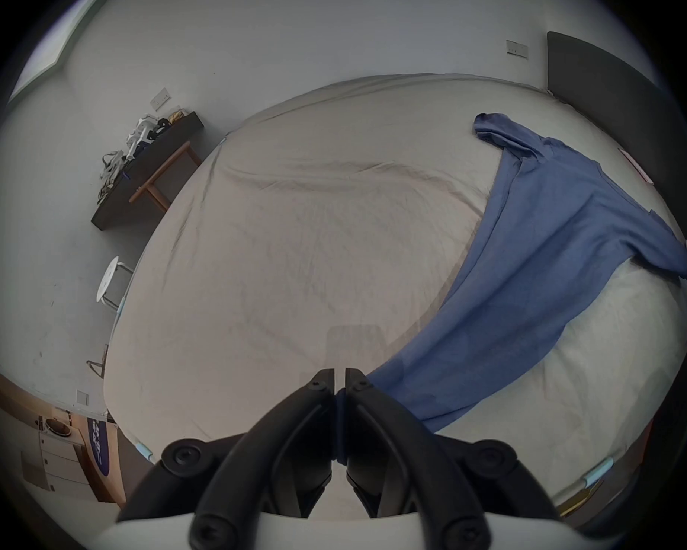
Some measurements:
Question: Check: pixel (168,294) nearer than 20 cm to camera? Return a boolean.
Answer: False

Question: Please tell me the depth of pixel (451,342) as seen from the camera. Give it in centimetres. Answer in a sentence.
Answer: The z-distance from the camera to pixel (451,342) is 15.9 cm.

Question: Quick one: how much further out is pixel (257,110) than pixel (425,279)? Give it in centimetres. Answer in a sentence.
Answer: Taking pixel (425,279) as the reference, pixel (257,110) is farther away by 74.4 cm.

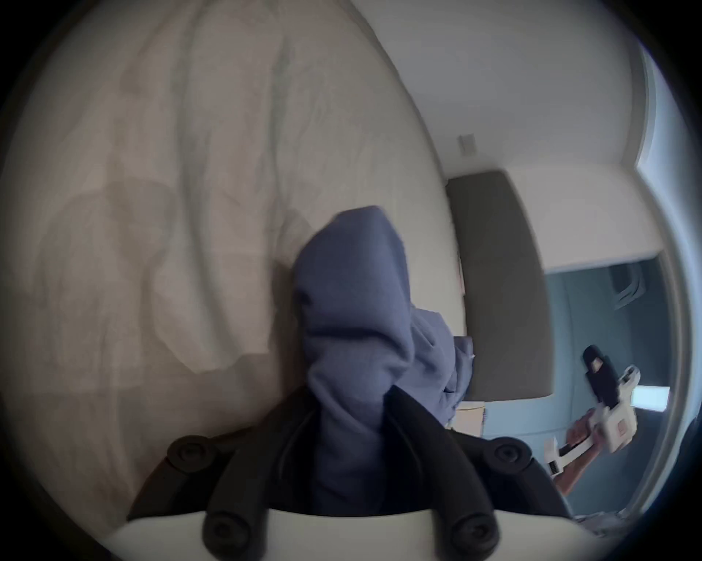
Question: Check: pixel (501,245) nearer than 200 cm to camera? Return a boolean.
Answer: True

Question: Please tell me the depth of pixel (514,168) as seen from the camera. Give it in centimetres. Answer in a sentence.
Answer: The z-distance from the camera to pixel (514,168) is 108.7 cm.

